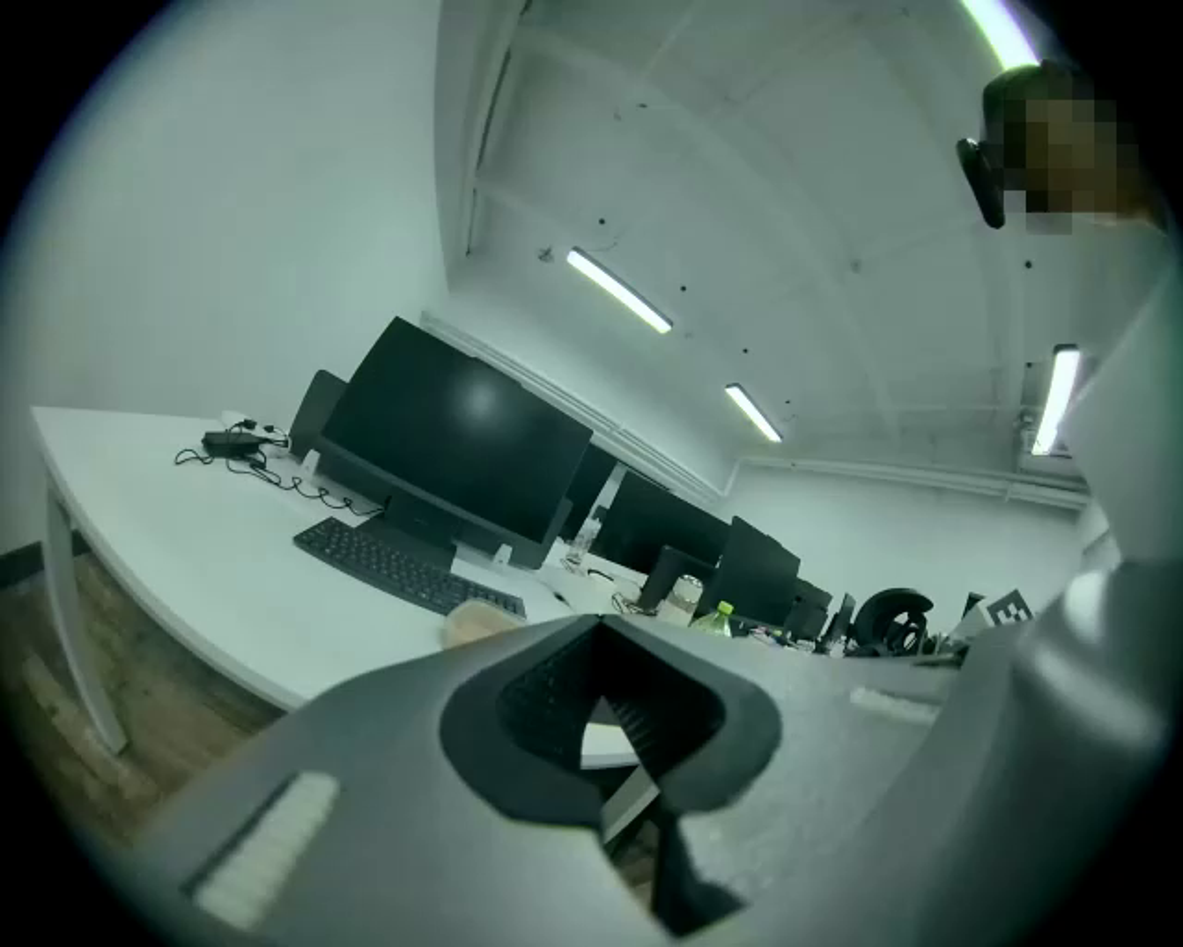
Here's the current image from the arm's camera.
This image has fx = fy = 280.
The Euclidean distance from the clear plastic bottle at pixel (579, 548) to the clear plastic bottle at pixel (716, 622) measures sixty-nine centimetres.
